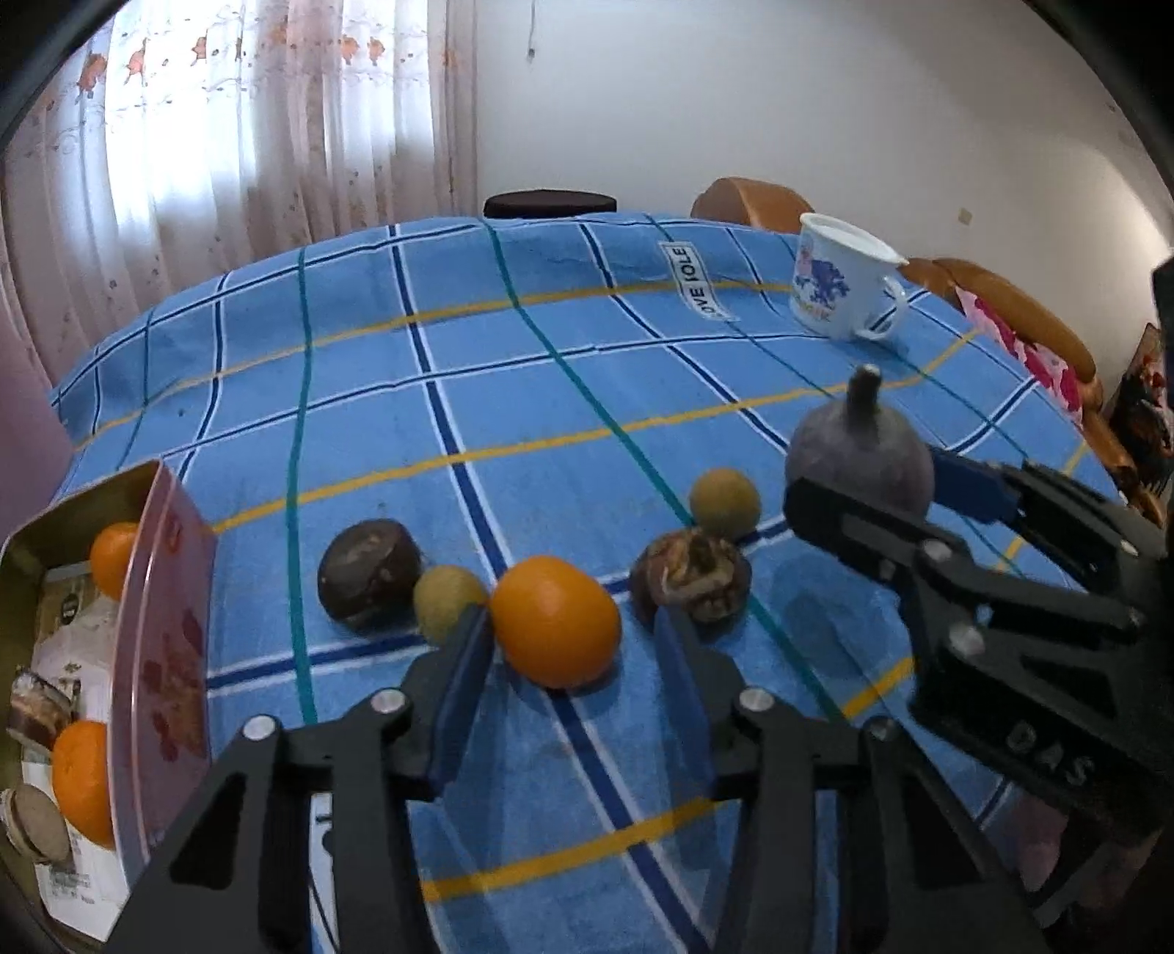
* **the orange near (556, 624) width across (inches):** 1.4
* **measured depth of the small yellowish-brown fruit near (442, 594) (inches):** 4.9
